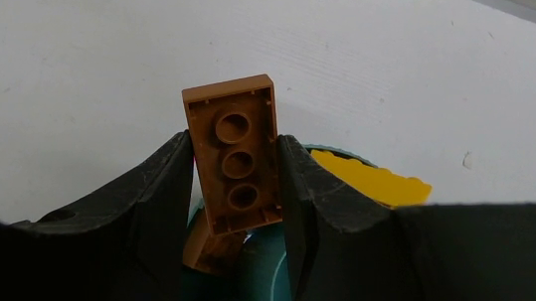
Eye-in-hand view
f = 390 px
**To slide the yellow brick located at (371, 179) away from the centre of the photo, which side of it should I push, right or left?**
Left.

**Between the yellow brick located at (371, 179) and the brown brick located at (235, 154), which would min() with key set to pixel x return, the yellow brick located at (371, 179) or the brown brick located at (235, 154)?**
The brown brick.

